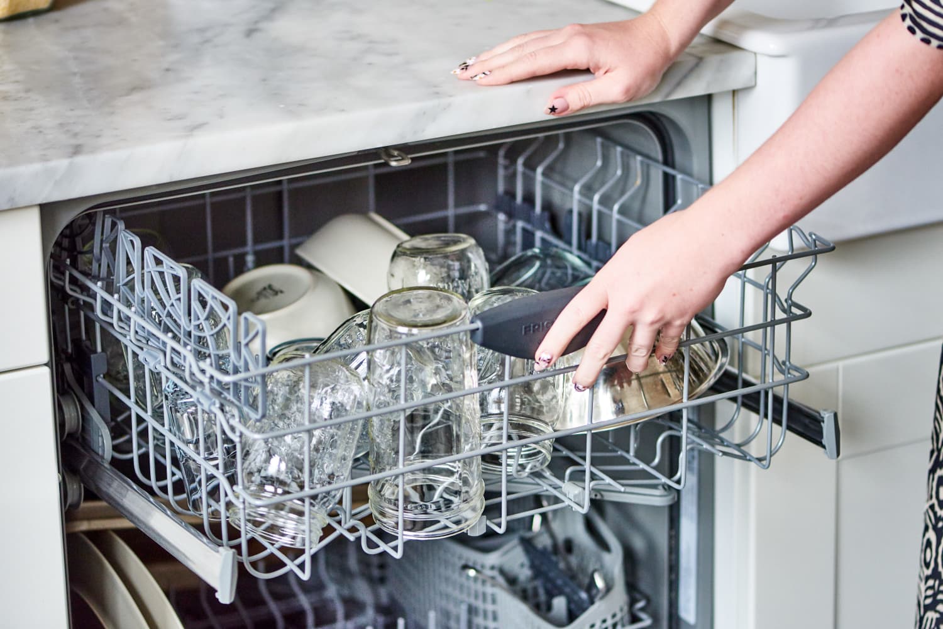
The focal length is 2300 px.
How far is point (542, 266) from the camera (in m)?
1.772
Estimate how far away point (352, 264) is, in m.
1.807
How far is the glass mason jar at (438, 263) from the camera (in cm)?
168.8
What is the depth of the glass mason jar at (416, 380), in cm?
153.0
